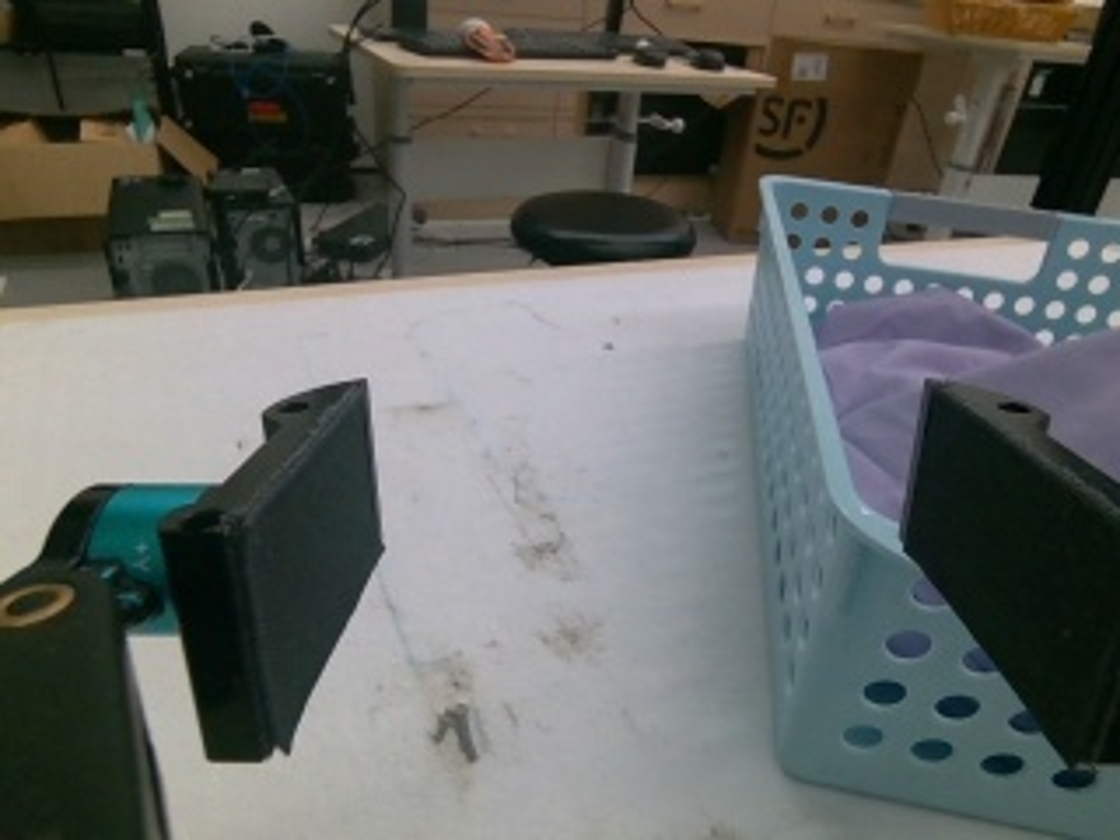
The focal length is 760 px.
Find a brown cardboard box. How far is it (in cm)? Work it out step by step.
Position in the image: (813, 131)
Edges: (728, 125), (888, 160)
Apparent size = sqrt((888 - 728)^2 + (160 - 125)^2) = 164 px
True size: about 56.9 cm
Depth = focal length * true size / apparent size = 760 * 56.9 / 164 = 263.7 cm
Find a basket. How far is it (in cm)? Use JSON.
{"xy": [904, 726], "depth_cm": 16.4}
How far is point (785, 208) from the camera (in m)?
0.373
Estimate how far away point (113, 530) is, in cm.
7.6
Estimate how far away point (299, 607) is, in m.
0.079
